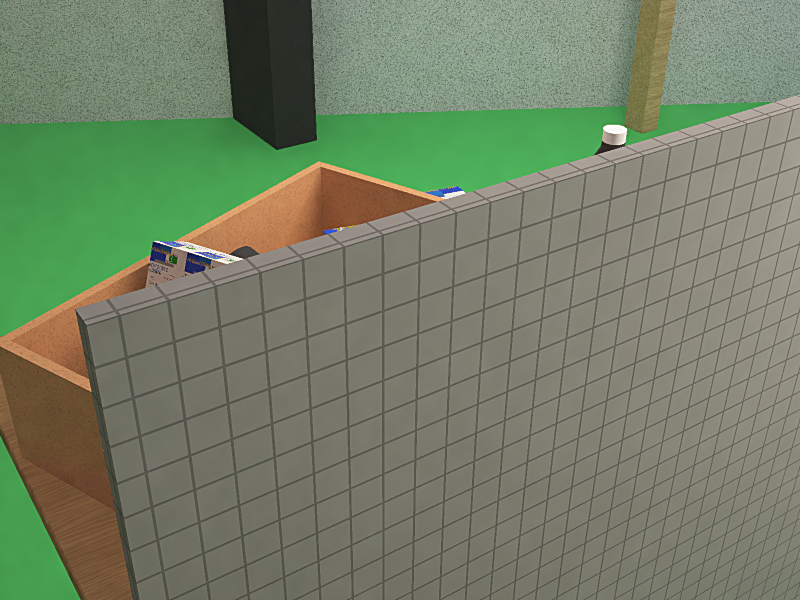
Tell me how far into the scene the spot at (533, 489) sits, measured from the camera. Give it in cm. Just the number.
87.9

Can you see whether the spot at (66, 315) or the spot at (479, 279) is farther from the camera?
spot at (66, 315)

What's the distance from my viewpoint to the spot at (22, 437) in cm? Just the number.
117.6

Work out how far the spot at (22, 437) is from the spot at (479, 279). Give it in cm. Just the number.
70.8

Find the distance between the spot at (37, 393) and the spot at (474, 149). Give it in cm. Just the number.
336.5

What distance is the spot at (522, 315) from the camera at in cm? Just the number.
76.1

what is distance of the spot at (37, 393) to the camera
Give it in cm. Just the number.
110.4

